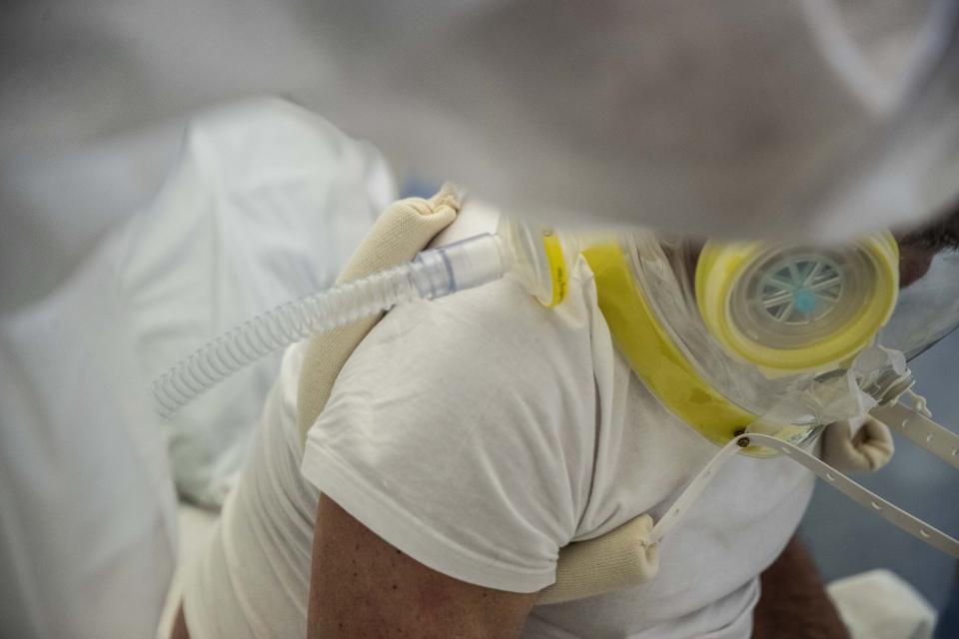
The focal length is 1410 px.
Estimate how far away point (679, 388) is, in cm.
99.6
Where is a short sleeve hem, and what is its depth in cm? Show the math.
Pixel: (413, 528)
Edge pixels: (301, 466), (538, 590)
Size in the image = sqrt((538 - 301)**2 + (590 - 466)**2) = 267 px
Physical size ~ 17.9 cm
Depth = focal length * physical size / size in the image = 1410 * 17.9 / 267 = 94.5 cm
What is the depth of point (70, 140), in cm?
58.9
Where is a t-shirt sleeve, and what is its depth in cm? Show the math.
Pixel: (467, 435)
Edge pixels: (449, 573), (487, 286)
Size in the image = sqrt((487 - 449)**2 + (573 - 286)**2) = 290 px
Physical size ~ 19.5 cm
Depth = focal length * physical size / size in the image = 1410 * 19.5 / 290 = 94.8 cm
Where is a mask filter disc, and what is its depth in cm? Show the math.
Pixel: (797, 300)
Edge pixels: (699, 308), (895, 294)
Size in the image = sqrt((895 - 699)**2 + (308 - 294)**2) = 196 px
Physical size ~ 12.6 cm
Depth = focal length * physical size / size in the image = 1410 * 12.6 / 196 = 90.6 cm
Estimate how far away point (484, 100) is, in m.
0.579
